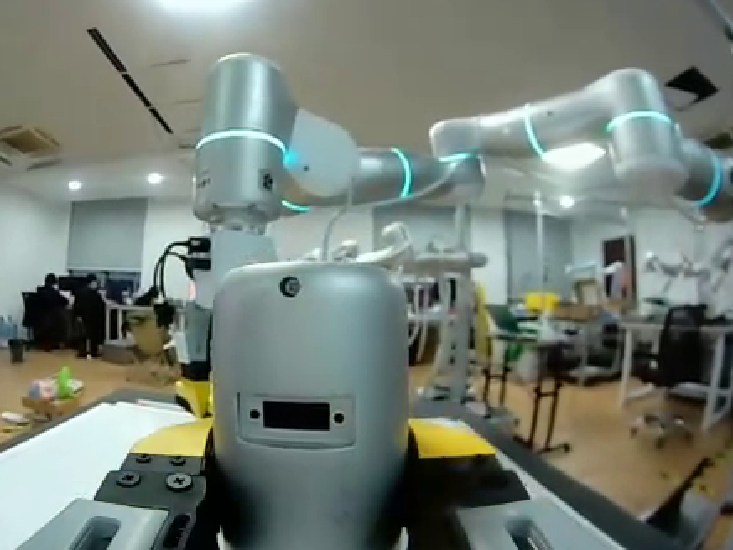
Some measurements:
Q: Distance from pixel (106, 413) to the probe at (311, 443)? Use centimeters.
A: Around 54.0 centimeters.
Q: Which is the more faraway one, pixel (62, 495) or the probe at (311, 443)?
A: Pixel (62, 495).
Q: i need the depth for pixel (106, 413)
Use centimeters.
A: Around 40.8 centimeters.
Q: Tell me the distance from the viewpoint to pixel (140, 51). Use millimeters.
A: Around 1739 millimeters.
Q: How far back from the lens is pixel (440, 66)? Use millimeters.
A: Around 2319 millimeters.
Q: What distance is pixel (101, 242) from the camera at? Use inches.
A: Around 175.5 inches.
